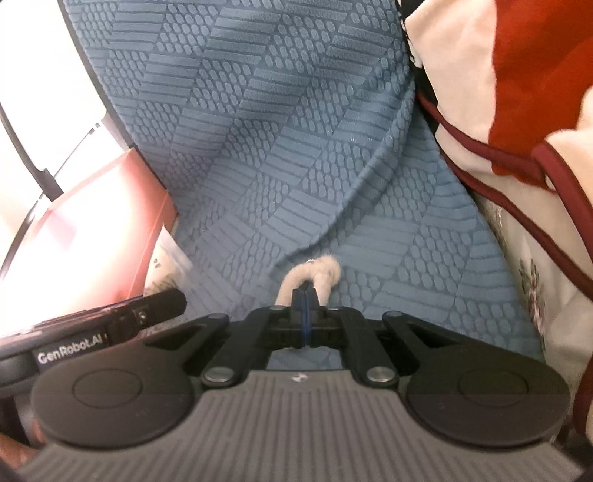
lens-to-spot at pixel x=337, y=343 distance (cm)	9
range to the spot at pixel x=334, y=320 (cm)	10
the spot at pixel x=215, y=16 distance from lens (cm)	21
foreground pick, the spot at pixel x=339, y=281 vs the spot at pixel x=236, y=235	spot at pixel x=339, y=281
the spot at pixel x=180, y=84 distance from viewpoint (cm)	26
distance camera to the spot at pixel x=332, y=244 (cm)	28
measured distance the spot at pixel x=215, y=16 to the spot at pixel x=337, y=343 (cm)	31
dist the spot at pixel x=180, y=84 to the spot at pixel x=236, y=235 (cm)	19
